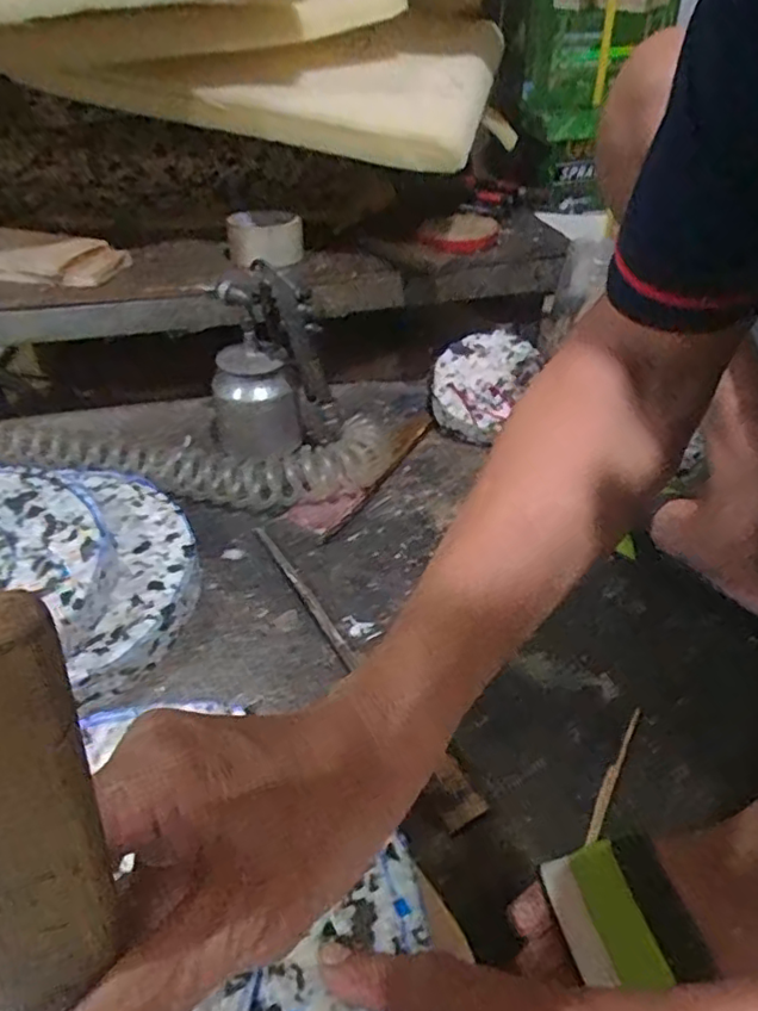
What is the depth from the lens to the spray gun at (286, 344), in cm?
78.4
